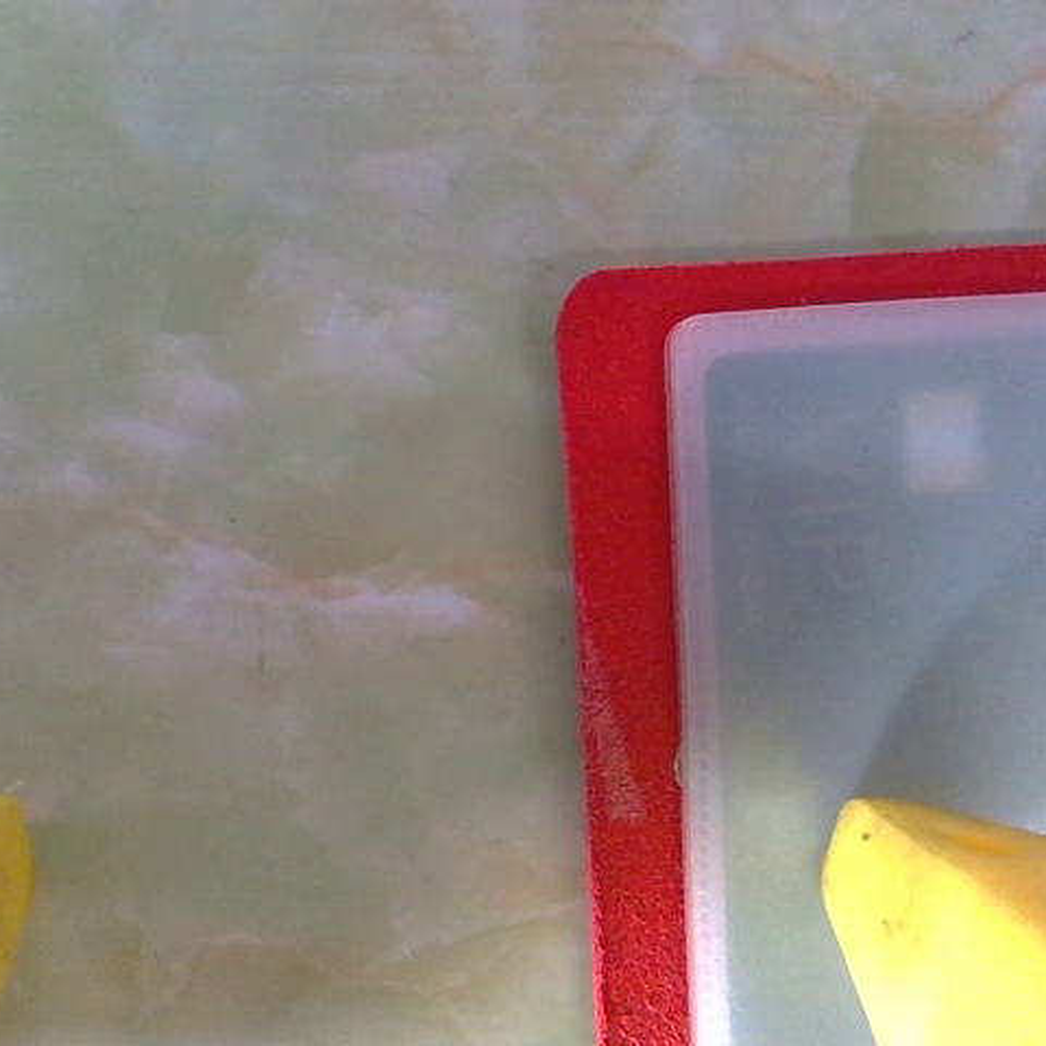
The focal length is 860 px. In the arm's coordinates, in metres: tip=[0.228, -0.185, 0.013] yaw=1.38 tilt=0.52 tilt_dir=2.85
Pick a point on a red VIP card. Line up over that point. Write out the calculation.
Red VIP card: at (866, 469)
Spot straight below the gripper: (427, 783)
Offset right in the picture: about 0.047 m
Offset up in the picture: about 0.037 m
Picture right, in the arm's axes = (cos(yaw), sin(yaw)) = (cos(1.38), sin(1.38)) = (0.190, 0.982)
Picture up, in the arm's axes = (-sin(yaw), cos(yaw)) = (-0.982, 0.190)
Move = offset right * picture right + offset up * picture up = 0.047 * (0.190, 0.982) + 0.037 * (-0.982, 0.190) = (-0.027, 0.053) m
Goal = tip + move = (0.228, -0.185) + (-0.027, 0.053) = (0.201, -0.132) m
Length of the move = sqrt((-0.027)^2 + 0.053^2) = 0.059 m
Lined up before moving (within 0.02 m)? 0.059 >= 0.02, so no
